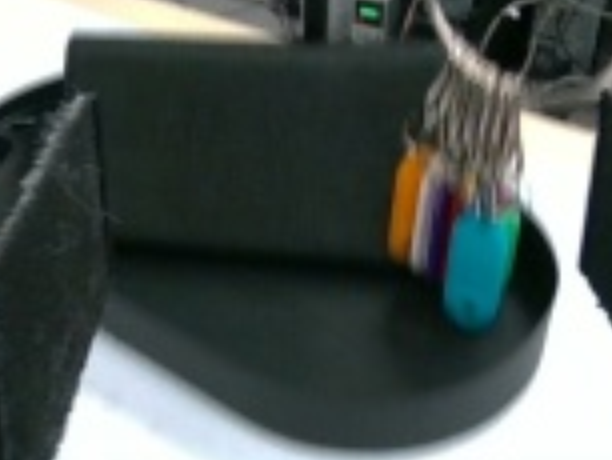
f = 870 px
Is the point at [534, 14] out past 30in from the camera? Reply YES or NO.
YES
What's the distance from my viewpoint to the point at [82, 262]? Measure in inches.
The point at [82, 262] appears at a camera distance of 4in.
Estimate how far from the lens the point at [558, 398] is. Measure in inches.
The point at [558, 398] appears at a camera distance of 13in.
I want to know how far the point at [82, 198] is from the camera. Measure in inches.
In this image, the depth of the point at [82, 198] is roughly 4in.
For the log: distance between the point at [534, 14] and the point at [598, 394]? Measure in inches.
The distance of the point at [534, 14] from the point at [598, 394] is about 59in.
Of the point at [146, 14] and the point at [598, 394], which has the smaller depth?
Looking at the point at [146, 14] and the point at [598, 394], what sits nearer the lens is the point at [598, 394].
The point at [82, 198] is how far from the point at [558, 398]? Measure in inches.
The estimated distance from the point at [82, 198] to the point at [558, 398] is 10in.
